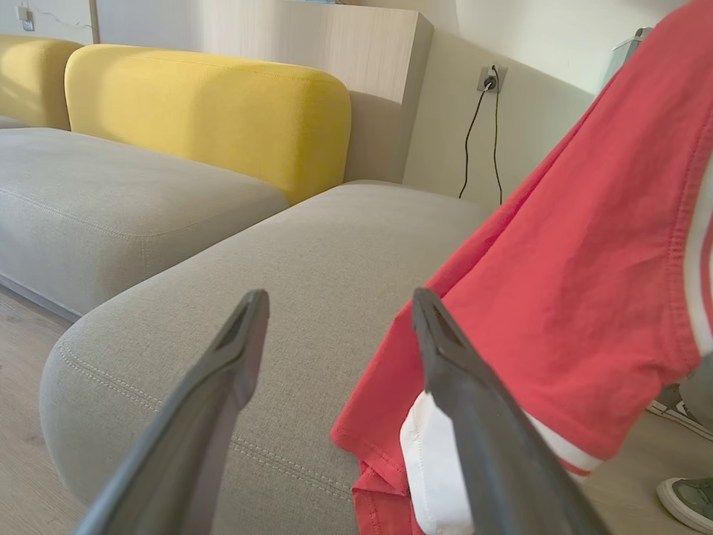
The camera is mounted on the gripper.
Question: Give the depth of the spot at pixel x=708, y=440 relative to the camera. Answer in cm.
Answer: 88.2 cm

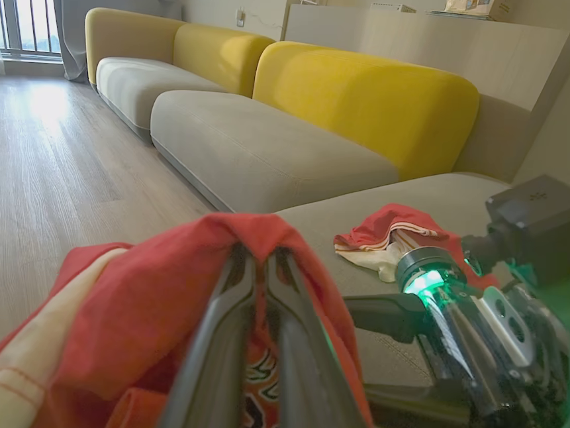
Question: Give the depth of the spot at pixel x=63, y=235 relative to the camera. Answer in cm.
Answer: 98.9 cm

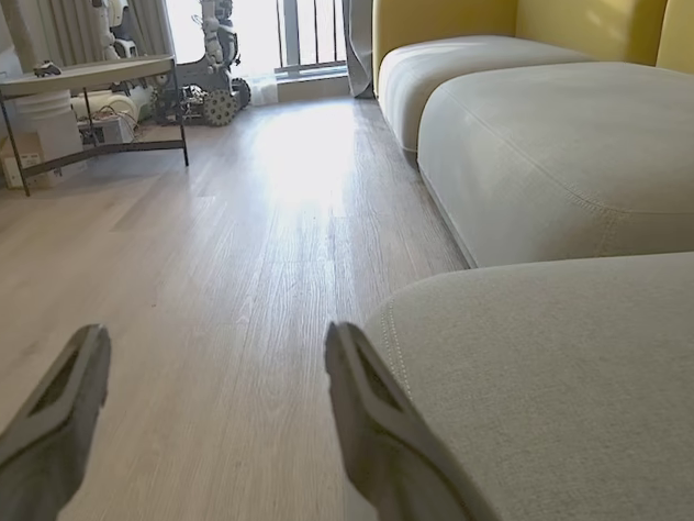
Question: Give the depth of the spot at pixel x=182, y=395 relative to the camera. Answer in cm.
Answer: 89.6 cm

